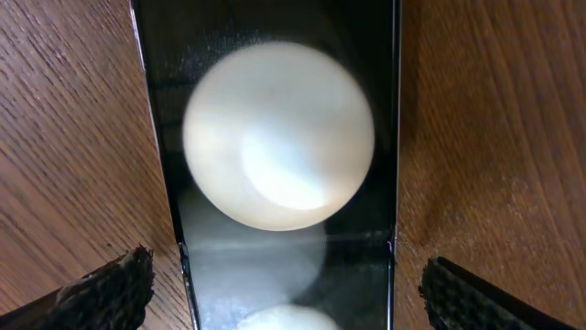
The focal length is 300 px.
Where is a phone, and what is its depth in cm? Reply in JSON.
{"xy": [316, 269], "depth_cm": 10.0}
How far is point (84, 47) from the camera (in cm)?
8.9
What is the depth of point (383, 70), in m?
0.09
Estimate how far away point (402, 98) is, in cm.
9.5
